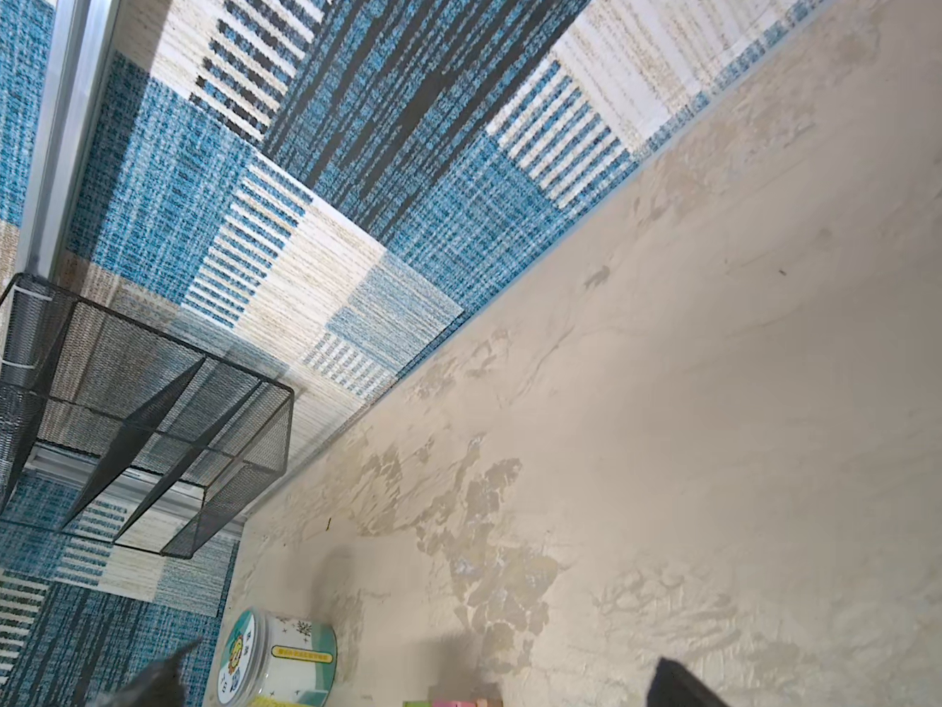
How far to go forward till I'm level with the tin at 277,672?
9.0 in
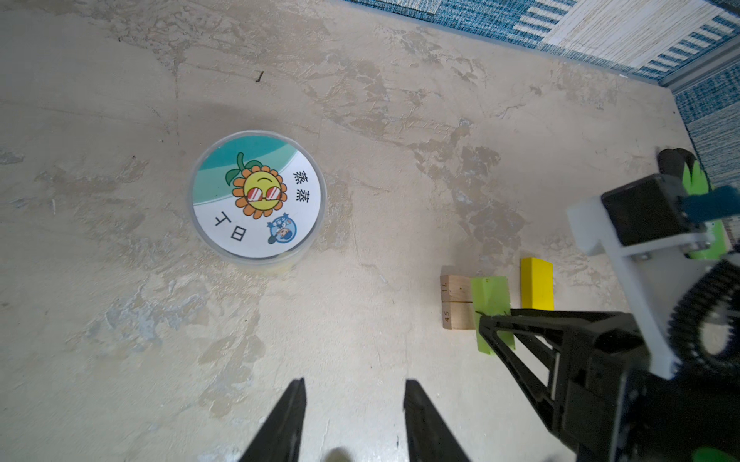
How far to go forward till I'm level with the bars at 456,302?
5.3 in
